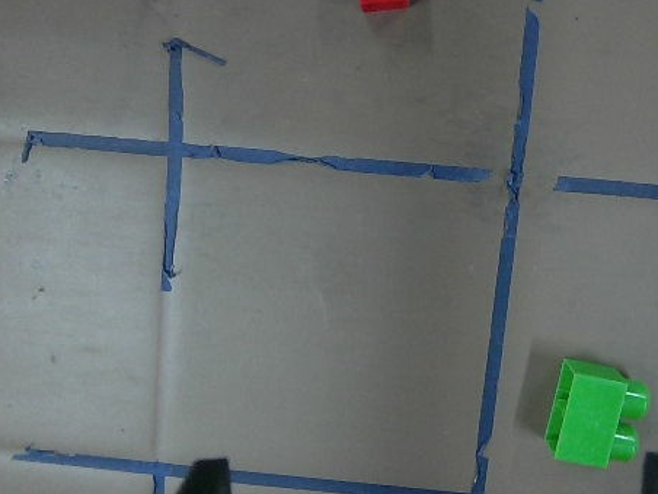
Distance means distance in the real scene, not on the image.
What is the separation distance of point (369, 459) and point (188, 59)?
315 millimetres

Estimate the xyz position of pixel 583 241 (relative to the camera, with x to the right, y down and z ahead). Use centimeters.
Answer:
(17.6, -0.4, 45.5)

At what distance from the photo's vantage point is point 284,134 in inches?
18.43

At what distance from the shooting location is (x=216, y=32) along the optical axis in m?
0.461

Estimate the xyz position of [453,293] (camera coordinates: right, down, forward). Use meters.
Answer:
(0.088, 0.033, 0.473)

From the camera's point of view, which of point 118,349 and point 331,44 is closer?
point 331,44

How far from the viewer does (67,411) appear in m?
0.528

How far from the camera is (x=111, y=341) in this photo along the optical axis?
513mm

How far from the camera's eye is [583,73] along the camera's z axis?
43.4cm

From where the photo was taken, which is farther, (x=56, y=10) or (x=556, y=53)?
(x=56, y=10)

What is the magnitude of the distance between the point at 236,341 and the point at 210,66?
196 mm

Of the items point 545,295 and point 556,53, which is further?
point 545,295

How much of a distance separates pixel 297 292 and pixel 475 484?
0.195 meters

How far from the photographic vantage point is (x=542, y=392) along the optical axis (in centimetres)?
47.8

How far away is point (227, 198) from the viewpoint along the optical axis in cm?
48.2

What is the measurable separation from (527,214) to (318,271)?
153 millimetres

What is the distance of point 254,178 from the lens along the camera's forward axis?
47.6 centimetres

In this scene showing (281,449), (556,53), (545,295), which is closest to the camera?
(556,53)

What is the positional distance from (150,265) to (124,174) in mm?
68

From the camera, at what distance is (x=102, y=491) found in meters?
0.536

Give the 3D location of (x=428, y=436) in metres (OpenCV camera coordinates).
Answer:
(0.073, 0.139, 0.495)

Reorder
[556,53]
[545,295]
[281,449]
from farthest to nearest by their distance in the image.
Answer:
[281,449] > [545,295] > [556,53]

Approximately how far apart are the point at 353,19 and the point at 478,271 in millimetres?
193
